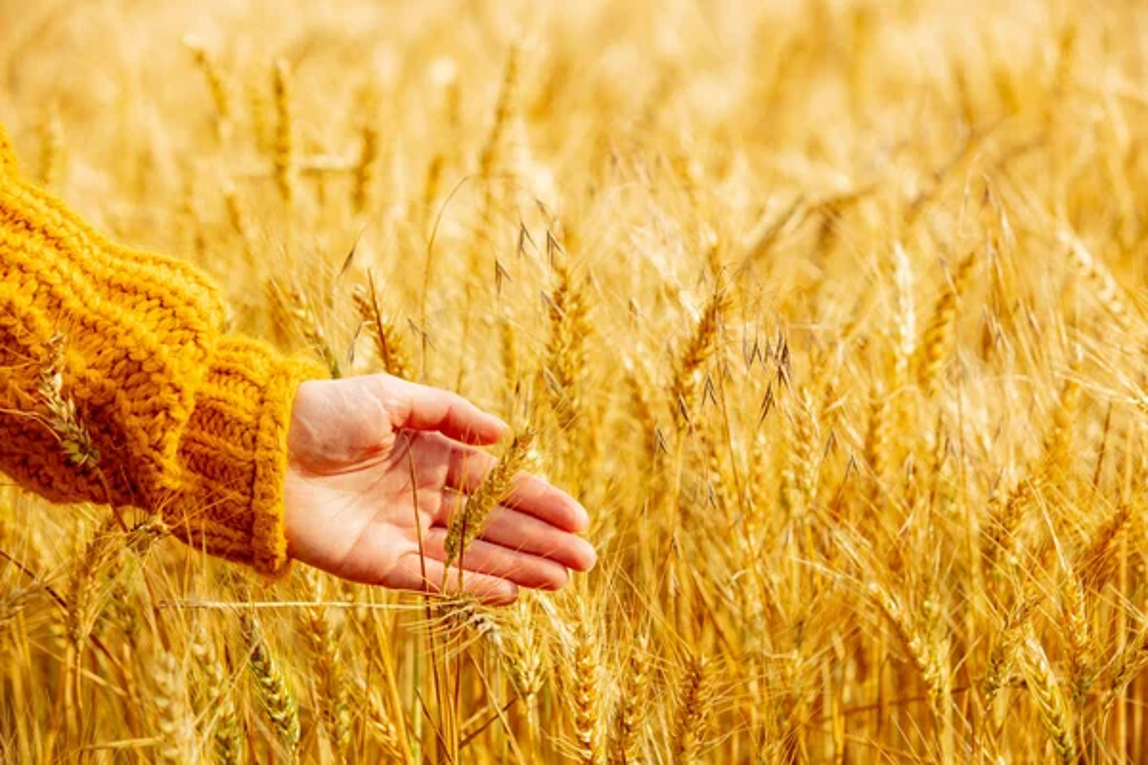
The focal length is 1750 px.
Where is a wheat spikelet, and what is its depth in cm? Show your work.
Position in the image: (567, 343)
Edge pixels: (565, 257), (565, 427)
Span in the image = 427 − 257 = 170 px
Actual span ≈ 9.5 cm
Depth = focal length × actual span / span in the image = 1750 × 9.5 / 170 = 97.8 cm
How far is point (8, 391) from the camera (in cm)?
92.3
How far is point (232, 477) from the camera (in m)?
0.921
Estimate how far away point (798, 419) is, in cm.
97.3
